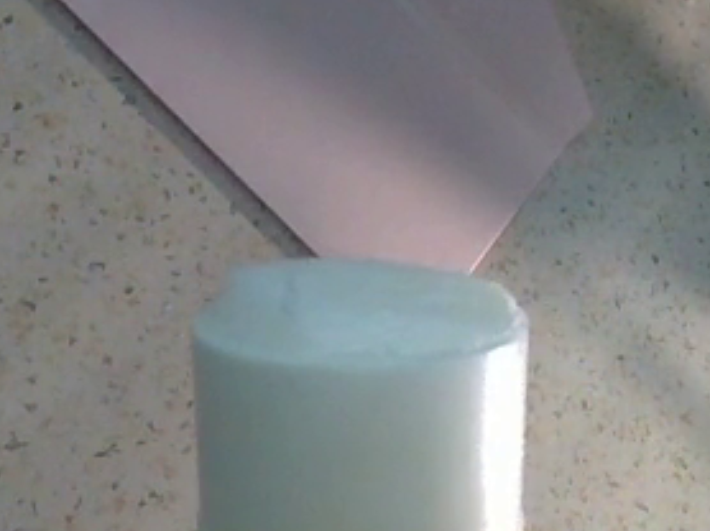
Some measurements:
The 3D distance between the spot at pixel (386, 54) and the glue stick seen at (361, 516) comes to 29.8cm.
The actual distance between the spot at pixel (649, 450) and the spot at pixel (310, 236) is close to 14.3cm.
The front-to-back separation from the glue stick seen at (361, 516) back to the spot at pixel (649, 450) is 28.3cm.
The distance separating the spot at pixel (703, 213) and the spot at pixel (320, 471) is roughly 36.6cm.
